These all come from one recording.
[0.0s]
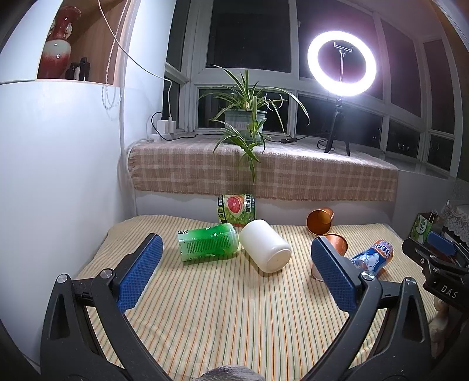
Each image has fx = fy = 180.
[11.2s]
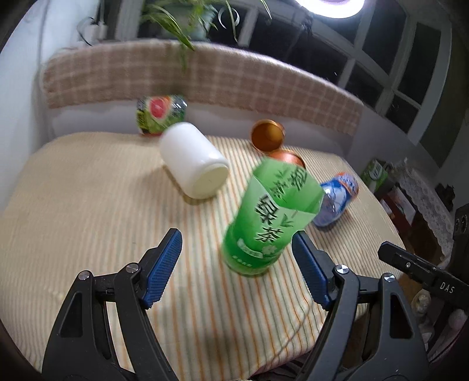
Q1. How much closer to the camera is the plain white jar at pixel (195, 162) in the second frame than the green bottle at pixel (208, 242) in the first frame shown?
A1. 12.1 cm

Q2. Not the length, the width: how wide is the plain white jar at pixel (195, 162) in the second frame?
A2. 6.9 cm

